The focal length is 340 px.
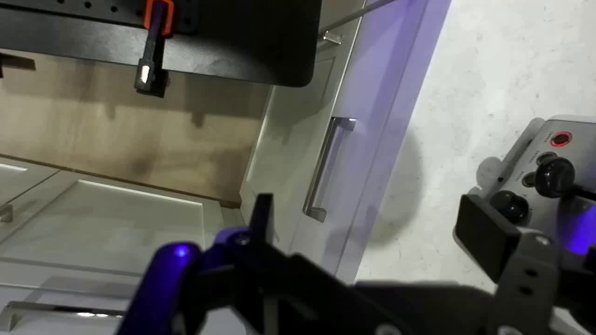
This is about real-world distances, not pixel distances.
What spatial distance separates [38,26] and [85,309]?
35.9 centimetres

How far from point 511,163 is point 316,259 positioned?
0.828 ft

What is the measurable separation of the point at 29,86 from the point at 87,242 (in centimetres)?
72.5

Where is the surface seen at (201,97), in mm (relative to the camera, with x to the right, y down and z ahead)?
(-357, -256, 1229)

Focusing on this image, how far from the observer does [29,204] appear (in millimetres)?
782

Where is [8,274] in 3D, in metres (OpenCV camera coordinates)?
(-0.448, 0.162, 0.525)

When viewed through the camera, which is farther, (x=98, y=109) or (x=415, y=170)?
(x=98, y=109)

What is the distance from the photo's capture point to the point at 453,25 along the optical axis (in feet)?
1.00

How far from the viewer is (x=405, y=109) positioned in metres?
0.32

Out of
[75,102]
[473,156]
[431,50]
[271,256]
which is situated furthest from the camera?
[75,102]

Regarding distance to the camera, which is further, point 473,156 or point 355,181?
point 355,181

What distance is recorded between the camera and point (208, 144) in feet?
4.15

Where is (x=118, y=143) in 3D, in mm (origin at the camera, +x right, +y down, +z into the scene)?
(-638, -90, 1191)

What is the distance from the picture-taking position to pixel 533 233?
121 millimetres

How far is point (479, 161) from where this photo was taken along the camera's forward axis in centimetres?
34.6

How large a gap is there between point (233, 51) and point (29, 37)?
0.723 feet

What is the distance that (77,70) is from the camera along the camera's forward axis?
3.670 feet

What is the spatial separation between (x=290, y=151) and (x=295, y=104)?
133mm

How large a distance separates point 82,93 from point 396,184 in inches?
46.65

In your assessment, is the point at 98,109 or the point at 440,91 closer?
the point at 440,91

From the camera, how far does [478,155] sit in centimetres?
34.4

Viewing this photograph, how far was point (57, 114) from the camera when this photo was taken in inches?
44.47

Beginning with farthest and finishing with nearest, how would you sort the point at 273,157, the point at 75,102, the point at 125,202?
the point at 75,102
the point at 125,202
the point at 273,157
